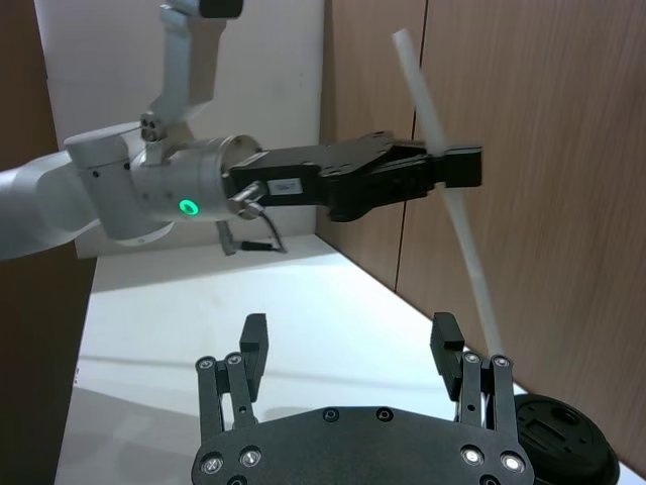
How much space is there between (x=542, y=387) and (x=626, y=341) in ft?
0.400

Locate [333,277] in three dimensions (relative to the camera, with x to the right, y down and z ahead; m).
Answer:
(0.020, 0.068, 0.758)

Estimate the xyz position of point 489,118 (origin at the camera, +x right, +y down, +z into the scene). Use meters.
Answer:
(0.204, -0.151, 0.487)

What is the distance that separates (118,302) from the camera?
615 mm

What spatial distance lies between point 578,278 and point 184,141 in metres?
0.403

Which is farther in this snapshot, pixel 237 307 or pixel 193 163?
pixel 237 307

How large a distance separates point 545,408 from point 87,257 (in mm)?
824

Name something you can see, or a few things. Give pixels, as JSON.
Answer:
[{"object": "straw", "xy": [465, 252]}]

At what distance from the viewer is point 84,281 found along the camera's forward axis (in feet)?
2.938

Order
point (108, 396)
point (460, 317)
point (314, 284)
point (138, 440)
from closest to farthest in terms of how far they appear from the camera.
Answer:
point (138, 440)
point (108, 396)
point (460, 317)
point (314, 284)

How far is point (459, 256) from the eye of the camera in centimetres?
56.3

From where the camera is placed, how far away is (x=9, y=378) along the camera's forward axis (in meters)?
0.704

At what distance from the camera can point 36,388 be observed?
2.525 ft

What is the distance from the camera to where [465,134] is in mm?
525

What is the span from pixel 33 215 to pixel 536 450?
0.407 m

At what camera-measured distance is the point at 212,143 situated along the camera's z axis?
29.0 centimetres

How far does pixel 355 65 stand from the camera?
741mm

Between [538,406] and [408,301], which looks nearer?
[538,406]
